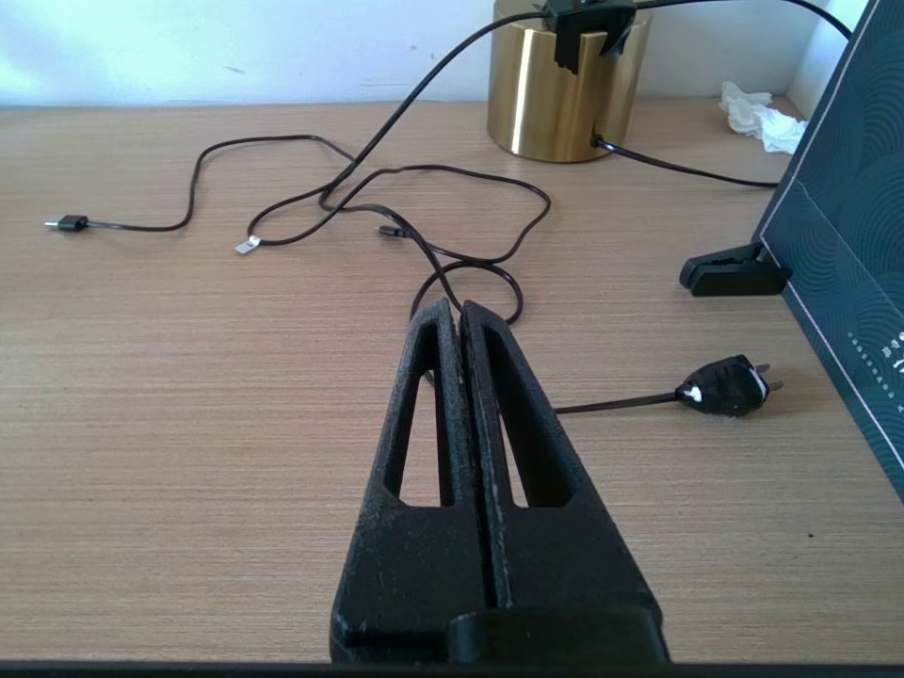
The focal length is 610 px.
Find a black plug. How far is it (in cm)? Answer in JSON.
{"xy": [727, 389], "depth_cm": 32.1}
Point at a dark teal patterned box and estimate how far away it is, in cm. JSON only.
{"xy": [881, 227], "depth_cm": 30.5}
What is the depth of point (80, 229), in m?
0.445
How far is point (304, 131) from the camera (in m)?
0.537
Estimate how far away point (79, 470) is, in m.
0.310
